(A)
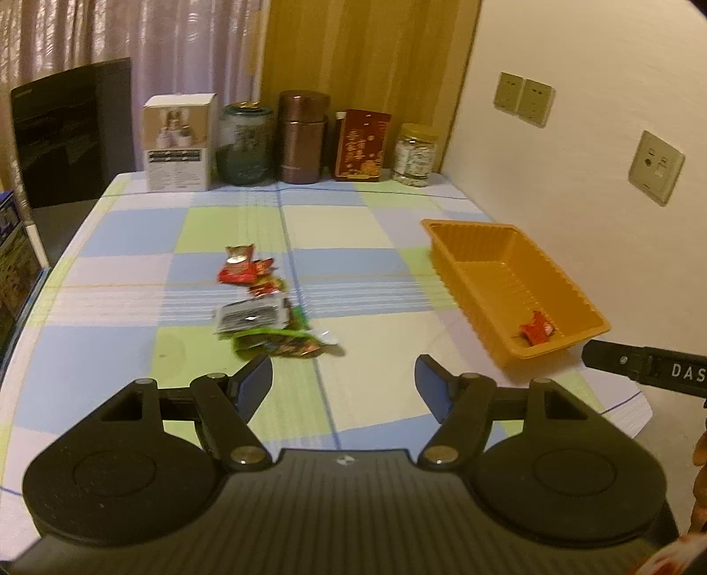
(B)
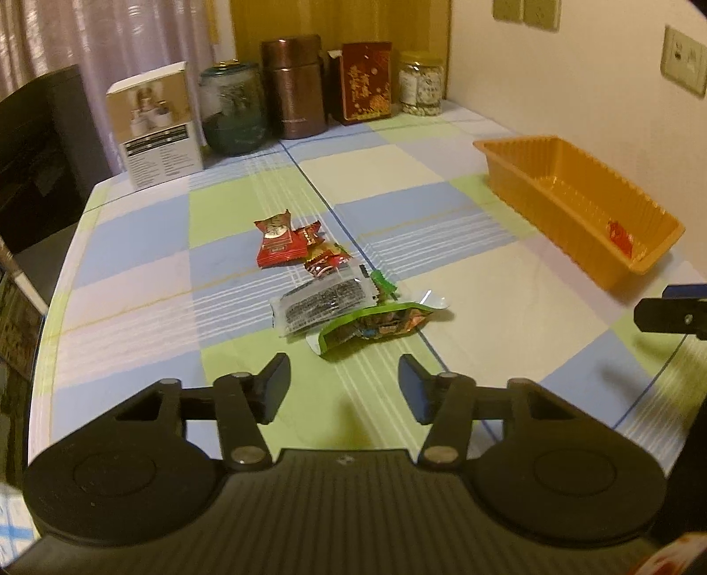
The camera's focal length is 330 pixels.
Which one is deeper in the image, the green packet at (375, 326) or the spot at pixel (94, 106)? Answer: spot at pixel (94, 106)
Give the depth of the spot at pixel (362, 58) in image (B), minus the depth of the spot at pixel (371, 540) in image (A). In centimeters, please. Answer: 46.8
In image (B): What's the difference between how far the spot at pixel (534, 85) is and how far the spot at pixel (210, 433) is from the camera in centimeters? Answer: 27.8
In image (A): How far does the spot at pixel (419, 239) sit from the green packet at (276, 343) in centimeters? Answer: 34.3
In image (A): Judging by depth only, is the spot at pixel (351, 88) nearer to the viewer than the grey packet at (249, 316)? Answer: Nope
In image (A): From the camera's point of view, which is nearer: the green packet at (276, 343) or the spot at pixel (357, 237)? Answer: green packet at (276, 343)
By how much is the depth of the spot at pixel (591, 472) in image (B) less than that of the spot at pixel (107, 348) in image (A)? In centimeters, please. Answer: 25.2
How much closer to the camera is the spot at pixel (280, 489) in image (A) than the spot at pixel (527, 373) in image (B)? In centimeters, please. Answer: 17.7
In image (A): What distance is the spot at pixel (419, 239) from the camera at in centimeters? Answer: 57.2
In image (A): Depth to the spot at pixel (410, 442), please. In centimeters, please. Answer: 27.9
